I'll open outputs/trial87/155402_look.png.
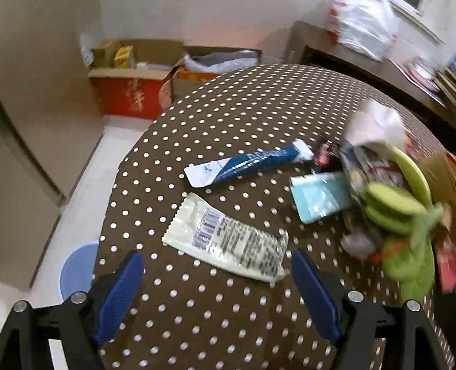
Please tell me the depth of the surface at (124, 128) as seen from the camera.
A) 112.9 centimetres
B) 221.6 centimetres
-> A
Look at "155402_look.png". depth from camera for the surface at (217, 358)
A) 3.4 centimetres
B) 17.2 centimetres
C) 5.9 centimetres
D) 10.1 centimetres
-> D
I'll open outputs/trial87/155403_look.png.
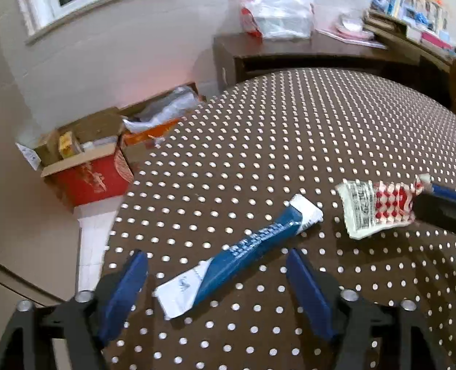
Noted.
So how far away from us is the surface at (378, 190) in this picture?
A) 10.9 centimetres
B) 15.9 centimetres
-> A
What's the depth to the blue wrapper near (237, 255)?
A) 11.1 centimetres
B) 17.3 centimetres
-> A
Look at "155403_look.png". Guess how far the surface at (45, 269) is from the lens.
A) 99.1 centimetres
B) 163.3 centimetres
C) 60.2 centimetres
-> C
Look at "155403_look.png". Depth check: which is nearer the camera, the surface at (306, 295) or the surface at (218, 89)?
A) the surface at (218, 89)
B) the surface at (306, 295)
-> B
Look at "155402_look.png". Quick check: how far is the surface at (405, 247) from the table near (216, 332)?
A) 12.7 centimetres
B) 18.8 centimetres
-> A
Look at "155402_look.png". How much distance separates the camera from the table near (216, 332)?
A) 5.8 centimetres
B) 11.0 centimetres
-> B
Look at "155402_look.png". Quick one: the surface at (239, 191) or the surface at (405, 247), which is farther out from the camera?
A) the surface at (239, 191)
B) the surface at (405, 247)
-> A
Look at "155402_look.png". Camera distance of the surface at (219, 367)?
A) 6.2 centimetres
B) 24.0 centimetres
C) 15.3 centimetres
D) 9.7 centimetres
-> D
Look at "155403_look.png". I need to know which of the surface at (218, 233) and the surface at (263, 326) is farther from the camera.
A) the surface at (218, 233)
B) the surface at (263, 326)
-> A
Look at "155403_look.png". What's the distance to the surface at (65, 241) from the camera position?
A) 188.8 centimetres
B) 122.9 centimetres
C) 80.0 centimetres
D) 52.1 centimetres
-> C
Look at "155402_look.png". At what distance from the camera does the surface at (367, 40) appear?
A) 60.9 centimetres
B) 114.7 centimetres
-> A
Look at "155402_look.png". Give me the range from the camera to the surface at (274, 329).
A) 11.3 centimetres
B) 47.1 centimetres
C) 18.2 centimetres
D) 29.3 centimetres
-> A
